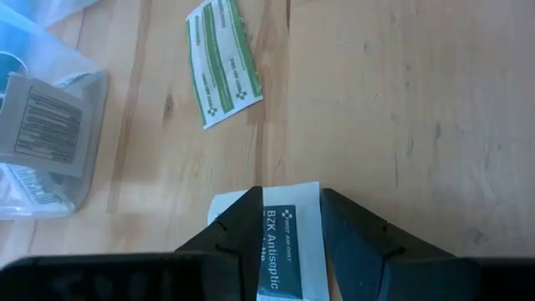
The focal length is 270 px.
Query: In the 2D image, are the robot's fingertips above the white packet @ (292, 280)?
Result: yes
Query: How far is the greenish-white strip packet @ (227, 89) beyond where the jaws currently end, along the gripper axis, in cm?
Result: 5.7
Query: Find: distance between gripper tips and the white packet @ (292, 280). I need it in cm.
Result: 3.2
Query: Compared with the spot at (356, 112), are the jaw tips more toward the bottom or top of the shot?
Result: bottom
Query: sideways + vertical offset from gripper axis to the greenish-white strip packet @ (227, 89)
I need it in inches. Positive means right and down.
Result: [-1.3, -1.5]
